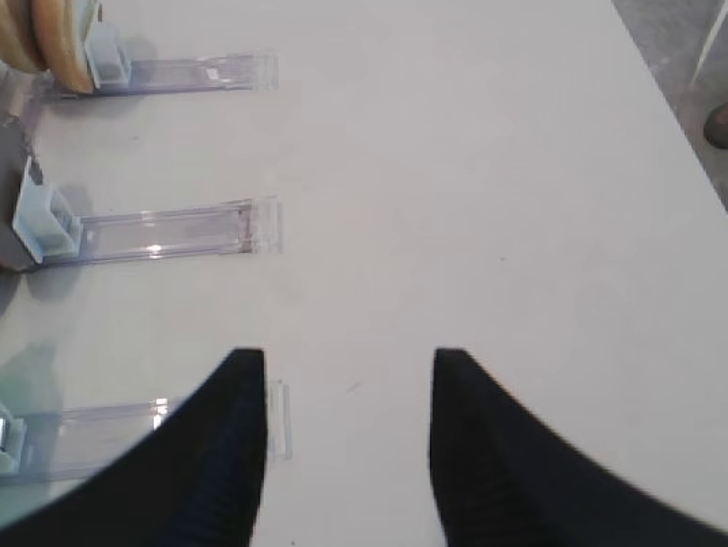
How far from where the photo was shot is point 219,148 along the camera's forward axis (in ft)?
1.316

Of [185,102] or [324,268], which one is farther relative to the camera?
[185,102]

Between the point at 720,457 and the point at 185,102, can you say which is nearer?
the point at 720,457

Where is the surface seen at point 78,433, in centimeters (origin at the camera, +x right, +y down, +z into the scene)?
(-12.6, 7.0, 29.4)

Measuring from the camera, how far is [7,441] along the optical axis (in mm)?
278

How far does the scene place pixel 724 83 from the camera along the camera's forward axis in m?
1.606

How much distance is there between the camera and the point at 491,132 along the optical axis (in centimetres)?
42.1

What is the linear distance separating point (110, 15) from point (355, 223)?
264mm

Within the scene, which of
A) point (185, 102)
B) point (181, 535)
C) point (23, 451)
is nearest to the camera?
point (181, 535)

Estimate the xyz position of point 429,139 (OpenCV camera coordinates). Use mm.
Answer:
(41, -84, 414)

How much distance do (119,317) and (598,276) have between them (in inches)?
9.77

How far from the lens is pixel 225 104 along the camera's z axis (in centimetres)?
42.6

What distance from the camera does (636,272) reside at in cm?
36.1

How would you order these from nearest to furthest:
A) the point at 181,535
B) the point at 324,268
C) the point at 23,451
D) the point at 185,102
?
the point at 181,535, the point at 23,451, the point at 324,268, the point at 185,102

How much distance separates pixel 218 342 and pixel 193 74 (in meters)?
0.209

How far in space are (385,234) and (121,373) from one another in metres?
0.153

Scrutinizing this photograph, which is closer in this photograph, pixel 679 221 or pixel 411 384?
pixel 411 384

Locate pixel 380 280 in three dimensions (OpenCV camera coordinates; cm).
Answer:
(0.9, 0.4, 34.8)

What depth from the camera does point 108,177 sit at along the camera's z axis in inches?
15.09

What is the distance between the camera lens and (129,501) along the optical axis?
0.070m

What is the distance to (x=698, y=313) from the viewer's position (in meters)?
0.348

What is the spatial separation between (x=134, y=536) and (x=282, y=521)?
0.750 feet
